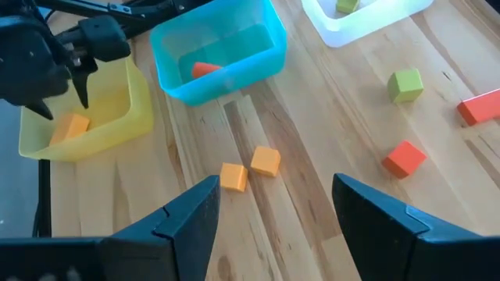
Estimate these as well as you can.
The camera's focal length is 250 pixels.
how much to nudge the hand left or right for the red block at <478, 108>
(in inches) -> 10.2 inches to the right
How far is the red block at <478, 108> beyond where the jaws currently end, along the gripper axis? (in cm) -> 20.2 centimeters
